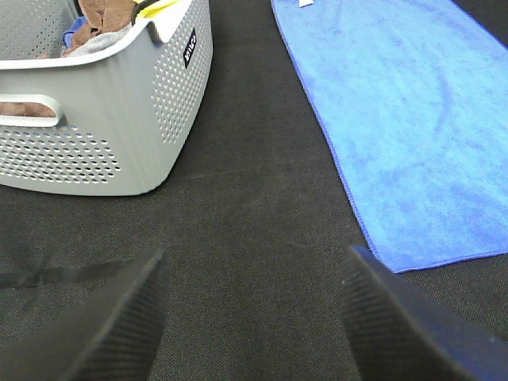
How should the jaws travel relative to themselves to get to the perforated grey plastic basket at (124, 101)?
0.110 m to the left, then 0.008 m up, then 0.249 m forward
